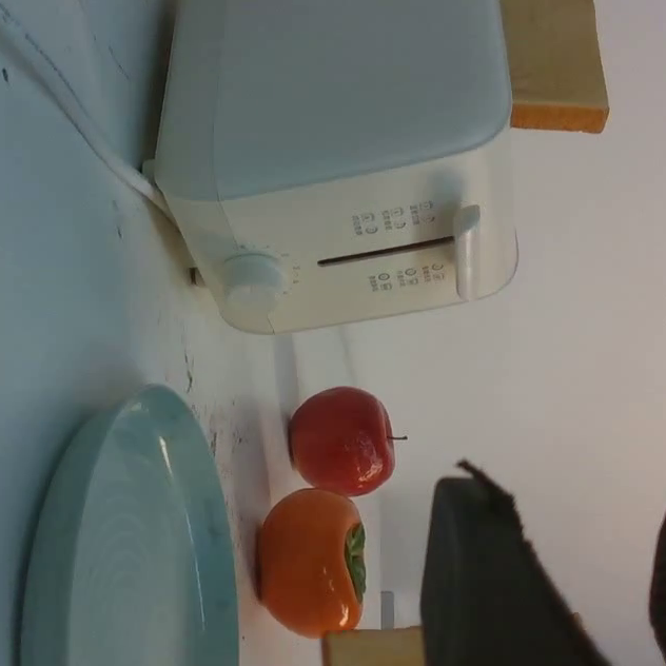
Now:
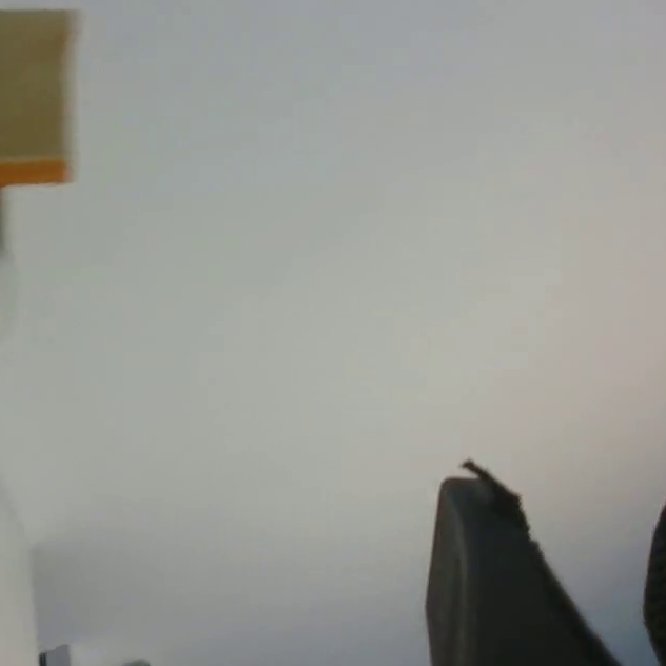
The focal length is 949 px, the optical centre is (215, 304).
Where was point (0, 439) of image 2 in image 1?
[387, 380]
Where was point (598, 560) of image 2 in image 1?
out of view
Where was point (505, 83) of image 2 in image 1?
out of view
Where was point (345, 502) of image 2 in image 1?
out of view
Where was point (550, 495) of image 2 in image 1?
out of view
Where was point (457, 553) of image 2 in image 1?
on the gripper
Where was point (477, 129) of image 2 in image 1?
out of view
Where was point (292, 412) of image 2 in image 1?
out of view
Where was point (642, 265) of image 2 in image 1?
out of view
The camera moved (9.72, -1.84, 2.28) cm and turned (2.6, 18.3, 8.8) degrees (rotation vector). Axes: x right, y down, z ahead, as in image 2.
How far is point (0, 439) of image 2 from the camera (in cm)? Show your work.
Match in image 1: (387, 380)
Lens distortion: small
With the camera's turn undone = (387, 380) rotated by (-2.6, -18.3, -8.8) degrees = (95, 419)
Shift in x = 95 - 0 = 95 px
Pixels from centre = 95 - 215 = -120 px
Depth = (focal length · move right - pixels from centre · move ahead) / shift = (949 · 9.72 - (-120) · 2.28) / 95 = (9224.28 - (-273.6)) / 95 = 9497.88 / 95 = 100.0 cm
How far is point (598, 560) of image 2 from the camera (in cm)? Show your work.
Match in image 1: out of view, so can't triangulate
Estimated depth ≈ 124.4 cm
